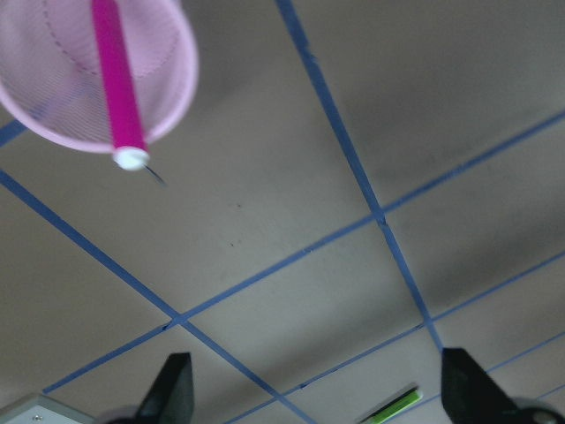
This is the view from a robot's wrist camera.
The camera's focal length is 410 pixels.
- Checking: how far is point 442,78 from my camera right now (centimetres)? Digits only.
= 34.0
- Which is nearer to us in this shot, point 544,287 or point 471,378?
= point 471,378
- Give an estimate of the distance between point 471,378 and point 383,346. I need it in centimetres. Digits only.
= 48.7
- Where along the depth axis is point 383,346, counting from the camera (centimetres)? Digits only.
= 58.1
